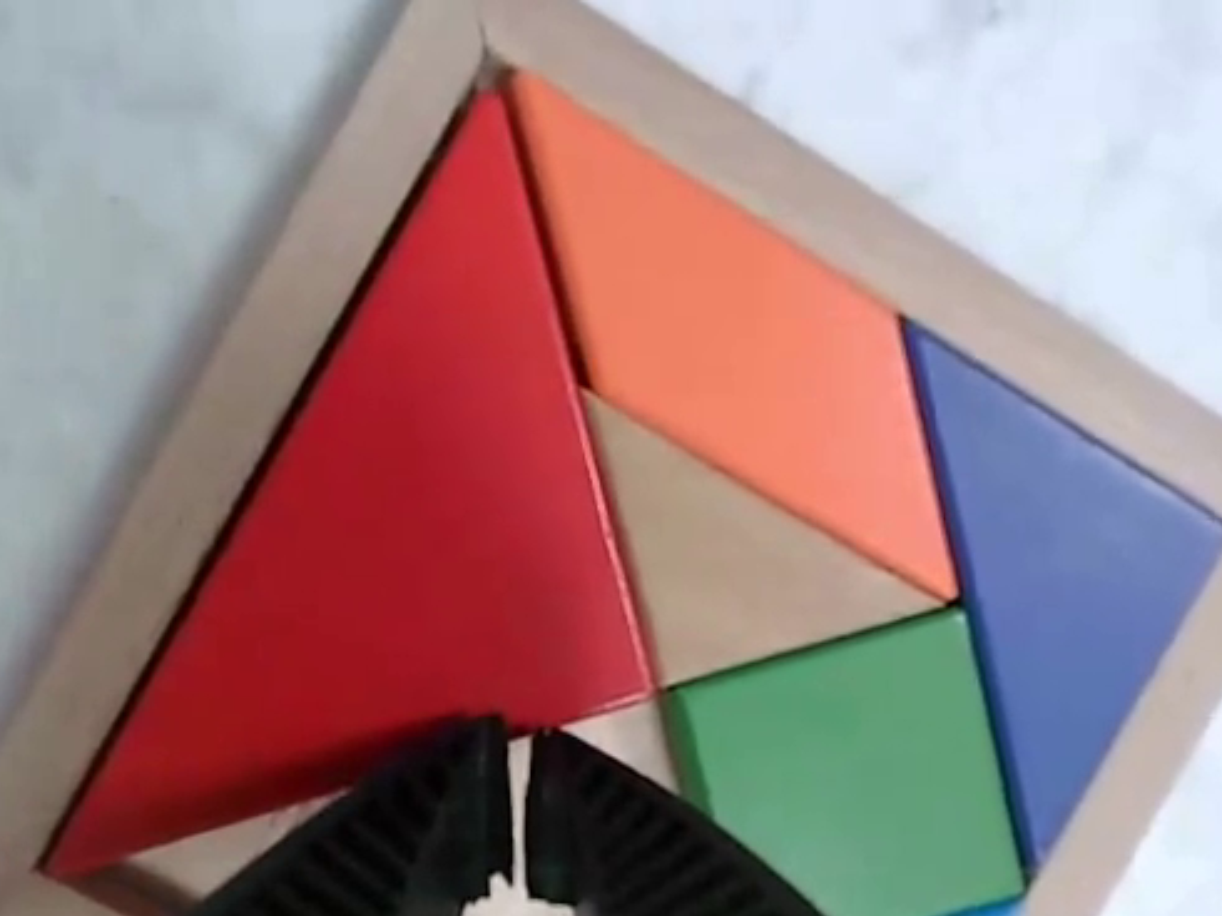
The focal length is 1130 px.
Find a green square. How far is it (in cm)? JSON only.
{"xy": [839, 757], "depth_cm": 12.9}
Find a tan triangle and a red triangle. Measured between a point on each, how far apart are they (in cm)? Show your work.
Tan triangle: pixel (745, 583), depth ≈ 12.6 cm
Red triangle: pixel (419, 571), depth ≈ 12.3 cm
Gap across the image ≈ 3.6 cm
Depth gap = 12.6 - 12.3 = 0.3 cm
Straight-line distance = √(gap across the image² + depth gap²) = √(3.6² + 0.3²) = 3.6 cm
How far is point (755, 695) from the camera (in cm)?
12.7
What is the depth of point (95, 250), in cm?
12.5
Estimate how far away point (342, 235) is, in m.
0.121
